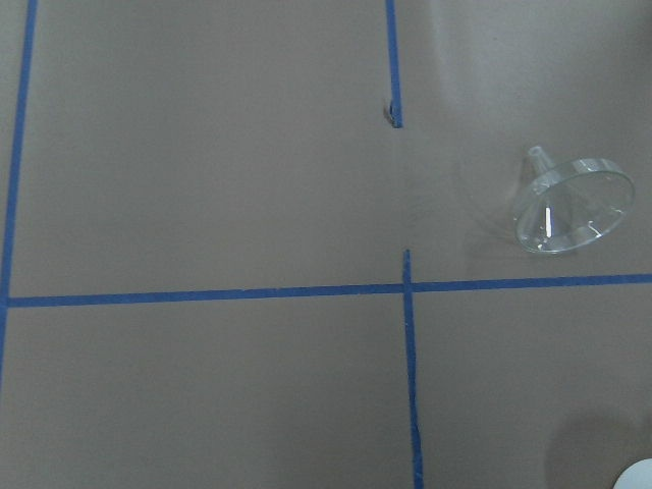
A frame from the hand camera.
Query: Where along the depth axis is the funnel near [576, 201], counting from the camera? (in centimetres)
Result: 51.3
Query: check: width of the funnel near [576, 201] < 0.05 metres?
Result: No
